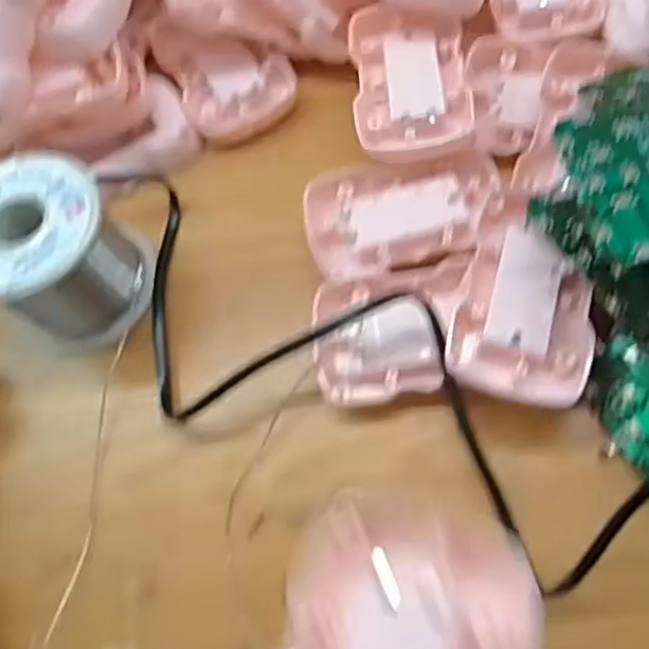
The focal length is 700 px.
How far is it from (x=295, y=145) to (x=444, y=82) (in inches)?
3.40

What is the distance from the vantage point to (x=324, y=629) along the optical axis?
0.177m

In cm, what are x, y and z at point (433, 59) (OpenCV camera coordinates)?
(5.3, -12.9, 32.3)

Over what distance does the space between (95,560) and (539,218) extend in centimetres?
21.8

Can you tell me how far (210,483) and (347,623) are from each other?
13.5cm

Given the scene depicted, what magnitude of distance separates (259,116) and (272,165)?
0.084ft

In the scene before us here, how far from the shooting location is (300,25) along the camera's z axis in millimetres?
341

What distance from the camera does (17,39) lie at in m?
0.315

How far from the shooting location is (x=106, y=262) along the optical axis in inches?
12.34

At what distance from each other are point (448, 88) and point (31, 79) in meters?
0.189

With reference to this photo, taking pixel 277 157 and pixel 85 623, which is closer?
pixel 85 623

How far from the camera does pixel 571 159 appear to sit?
0.247m

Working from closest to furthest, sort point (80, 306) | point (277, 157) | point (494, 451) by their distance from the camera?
point (494, 451)
point (80, 306)
point (277, 157)

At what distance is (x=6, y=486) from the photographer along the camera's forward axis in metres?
0.321

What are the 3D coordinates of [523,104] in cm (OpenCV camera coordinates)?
(9.5, -10.6, 31.6)

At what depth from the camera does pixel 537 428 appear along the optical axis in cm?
28.6

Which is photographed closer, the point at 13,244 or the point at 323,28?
the point at 13,244

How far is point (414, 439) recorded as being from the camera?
29.2 cm

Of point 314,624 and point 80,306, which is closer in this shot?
point 314,624

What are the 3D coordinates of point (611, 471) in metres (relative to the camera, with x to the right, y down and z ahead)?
(0.113, 0.057, 0.273)

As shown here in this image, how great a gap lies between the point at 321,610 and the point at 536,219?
0.565 ft

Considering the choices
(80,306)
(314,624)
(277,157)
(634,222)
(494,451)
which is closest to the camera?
(314,624)

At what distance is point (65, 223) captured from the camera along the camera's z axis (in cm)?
28.6
